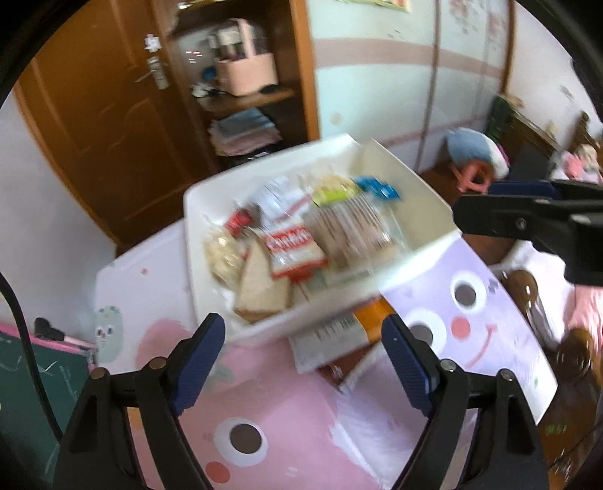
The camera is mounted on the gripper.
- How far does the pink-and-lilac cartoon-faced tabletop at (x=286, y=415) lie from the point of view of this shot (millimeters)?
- The picture puts the pink-and-lilac cartoon-faced tabletop at (x=286, y=415) at a depth of 221 mm.
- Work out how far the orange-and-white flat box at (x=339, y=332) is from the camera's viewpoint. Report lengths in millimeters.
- The orange-and-white flat box at (x=339, y=332) sits 246 mm from the camera.
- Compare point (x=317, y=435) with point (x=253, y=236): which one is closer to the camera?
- Looking at point (x=317, y=435) and point (x=253, y=236), what sits nearer the lens is point (x=317, y=435).
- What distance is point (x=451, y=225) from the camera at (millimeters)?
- The range from the camera to point (x=451, y=225) is 246 mm.
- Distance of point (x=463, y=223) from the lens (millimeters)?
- From the viewpoint of this photo, point (x=463, y=223) is 92 mm away.
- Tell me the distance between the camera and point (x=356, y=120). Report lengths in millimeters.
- Seen from the camera, point (x=356, y=120) lies at a depth of 842 mm.
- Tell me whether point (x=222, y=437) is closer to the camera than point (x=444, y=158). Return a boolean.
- true
